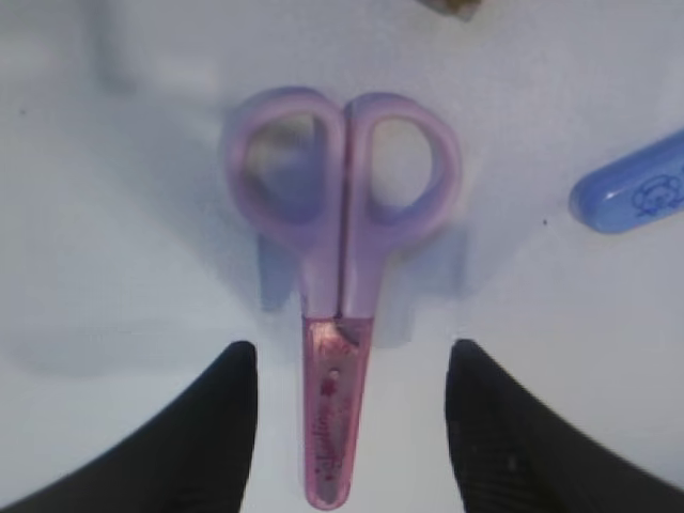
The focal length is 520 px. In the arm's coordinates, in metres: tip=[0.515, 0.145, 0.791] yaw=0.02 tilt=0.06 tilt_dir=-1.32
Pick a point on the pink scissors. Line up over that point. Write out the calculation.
Pink scissors: pixel (340, 289)
Where the gripper would land: (352, 341)
Offset right in the picture: about -0.004 m
Offset up in the picture: about 0.015 m
Picture right, in the arm's axes = (cos(yaw), sin(yaw)) = (cos(0.02), sin(0.02)) = (1.000, 0.020)
Picture up, in the arm's axes = (-sin(yaw), cos(yaw)) = (-0.020, 1.000)
Move = offset right * picture right + offset up * picture up = -0.004 * (1.000, 0.020) + 0.015 * (-0.020, 1.000) = (-0.004, 0.015) m
New position = tip + move = (0.515, 0.145) + (-0.004, 0.015) = (0.511, 0.160) m
Length of the move = sqrt((-0.004)^2 + 0.015^2) = 0.016 m
Already lined up (within 0.02 m)? 0.016 < 0.02, so yes
